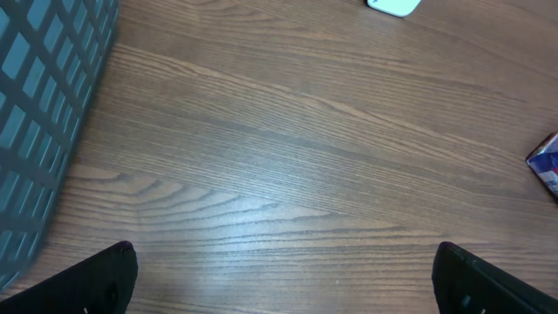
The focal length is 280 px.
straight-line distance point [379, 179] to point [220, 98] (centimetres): 24.6
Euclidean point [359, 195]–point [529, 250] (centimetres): 29.9
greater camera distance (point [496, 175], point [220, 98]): point [496, 175]
